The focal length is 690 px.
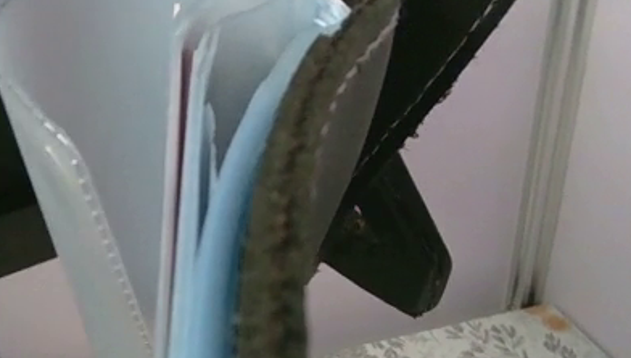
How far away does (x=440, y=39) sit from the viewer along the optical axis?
135 millimetres

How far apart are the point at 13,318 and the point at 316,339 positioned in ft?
1.14

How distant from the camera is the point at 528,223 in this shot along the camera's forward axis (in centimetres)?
85.3

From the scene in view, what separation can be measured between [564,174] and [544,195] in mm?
32

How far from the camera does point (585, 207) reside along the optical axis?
797mm

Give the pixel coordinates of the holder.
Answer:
(308,176)

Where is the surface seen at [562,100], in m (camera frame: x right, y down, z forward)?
(0.254, -0.081, 0.777)

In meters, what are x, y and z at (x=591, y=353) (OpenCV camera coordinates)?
(0.295, 0.191, 0.800)

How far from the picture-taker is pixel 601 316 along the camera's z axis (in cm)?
80.3

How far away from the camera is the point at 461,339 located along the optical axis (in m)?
0.82

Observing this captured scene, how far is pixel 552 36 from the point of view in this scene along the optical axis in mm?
751

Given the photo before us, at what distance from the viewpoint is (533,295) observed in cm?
89.3

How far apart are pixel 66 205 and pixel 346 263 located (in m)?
0.07

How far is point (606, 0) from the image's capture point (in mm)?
717

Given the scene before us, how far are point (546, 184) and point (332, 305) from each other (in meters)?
0.28
